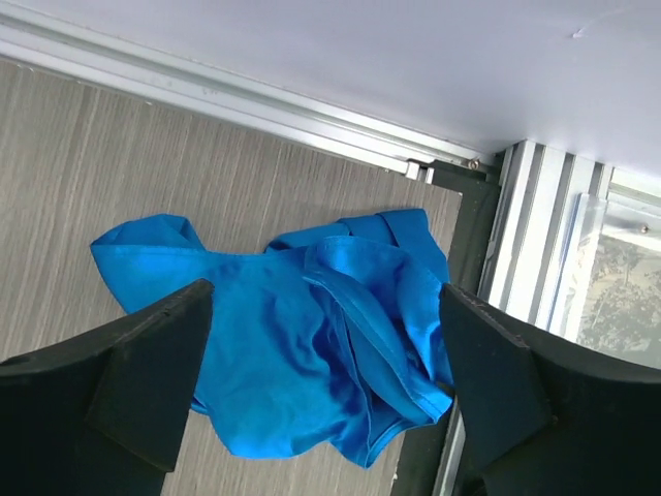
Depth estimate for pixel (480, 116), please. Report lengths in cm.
32.4
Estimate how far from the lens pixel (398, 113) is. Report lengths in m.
0.353
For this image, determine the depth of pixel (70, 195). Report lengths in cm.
29.2
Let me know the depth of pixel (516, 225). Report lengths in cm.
34.7
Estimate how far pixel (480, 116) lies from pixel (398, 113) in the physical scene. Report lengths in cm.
6.9
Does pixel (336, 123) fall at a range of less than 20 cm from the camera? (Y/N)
N.
